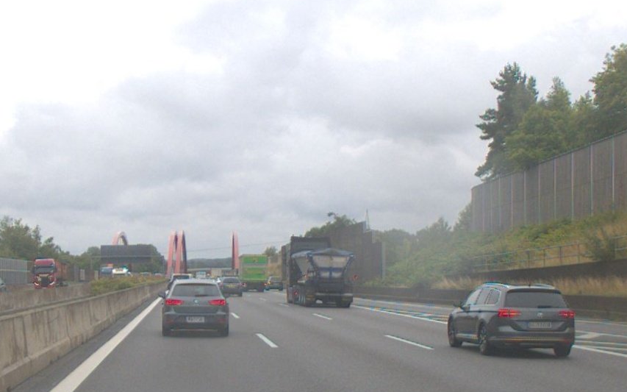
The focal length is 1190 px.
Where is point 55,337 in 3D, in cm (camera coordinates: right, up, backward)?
(-460, -240, -2077)

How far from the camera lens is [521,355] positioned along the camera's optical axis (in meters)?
24.6

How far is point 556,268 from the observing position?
60.6 meters

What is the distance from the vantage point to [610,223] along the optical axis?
221 ft

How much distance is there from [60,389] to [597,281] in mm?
41663

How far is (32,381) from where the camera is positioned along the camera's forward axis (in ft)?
54.2

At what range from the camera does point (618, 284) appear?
51.2 m

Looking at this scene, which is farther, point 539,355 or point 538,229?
point 538,229

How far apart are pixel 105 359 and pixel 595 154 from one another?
58664 millimetres

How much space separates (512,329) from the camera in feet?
76.1

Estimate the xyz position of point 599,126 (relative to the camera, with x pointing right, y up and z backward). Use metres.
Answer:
(17.60, 4.07, -75.68)

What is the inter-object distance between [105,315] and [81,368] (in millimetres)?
14557

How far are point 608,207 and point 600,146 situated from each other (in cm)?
384

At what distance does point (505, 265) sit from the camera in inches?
2934

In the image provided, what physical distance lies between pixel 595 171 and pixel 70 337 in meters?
57.1

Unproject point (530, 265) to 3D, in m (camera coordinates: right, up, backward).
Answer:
(11.77, -3.62, -65.84)

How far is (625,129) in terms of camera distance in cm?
7568

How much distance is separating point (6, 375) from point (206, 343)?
11971 mm

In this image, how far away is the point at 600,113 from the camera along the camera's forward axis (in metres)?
75.7
